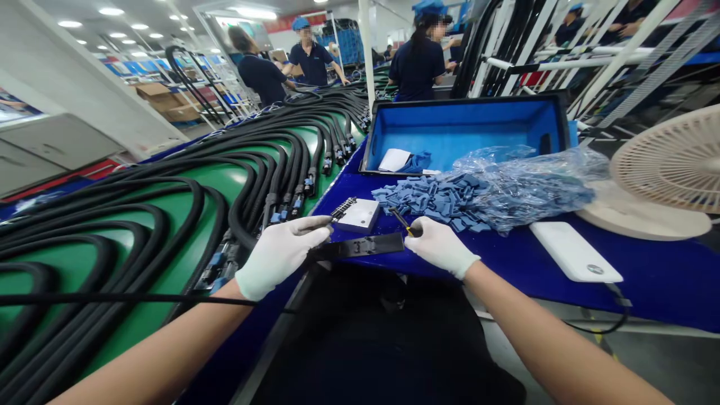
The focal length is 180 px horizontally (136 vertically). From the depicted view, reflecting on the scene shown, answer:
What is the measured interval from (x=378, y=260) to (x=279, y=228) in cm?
23.9

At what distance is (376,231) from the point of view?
17.86 inches

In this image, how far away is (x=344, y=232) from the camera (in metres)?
0.45

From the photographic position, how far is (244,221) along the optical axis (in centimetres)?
55.7

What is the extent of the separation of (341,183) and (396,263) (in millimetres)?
387

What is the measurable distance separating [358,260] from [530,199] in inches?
15.90

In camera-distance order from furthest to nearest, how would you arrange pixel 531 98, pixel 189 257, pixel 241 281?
pixel 531 98 → pixel 189 257 → pixel 241 281

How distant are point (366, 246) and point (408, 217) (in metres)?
0.24

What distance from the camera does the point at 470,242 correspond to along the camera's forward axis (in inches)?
15.78

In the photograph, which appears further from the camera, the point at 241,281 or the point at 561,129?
the point at 561,129

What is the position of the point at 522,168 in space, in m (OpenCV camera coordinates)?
(0.392, -0.112, 0.439)

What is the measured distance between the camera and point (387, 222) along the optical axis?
1.551 ft

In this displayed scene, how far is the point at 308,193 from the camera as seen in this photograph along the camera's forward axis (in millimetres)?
647

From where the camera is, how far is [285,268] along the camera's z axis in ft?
0.76

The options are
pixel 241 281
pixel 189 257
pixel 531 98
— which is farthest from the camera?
pixel 531 98

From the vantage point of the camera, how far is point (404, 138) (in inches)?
30.97

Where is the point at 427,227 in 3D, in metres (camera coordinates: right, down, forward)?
(0.114, 0.062, 0.327)

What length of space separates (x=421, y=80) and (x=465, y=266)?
2017mm

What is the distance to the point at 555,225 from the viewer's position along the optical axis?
37.5 centimetres

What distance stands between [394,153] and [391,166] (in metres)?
0.08

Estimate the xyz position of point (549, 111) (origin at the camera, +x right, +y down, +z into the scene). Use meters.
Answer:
(0.626, -0.410, 0.597)
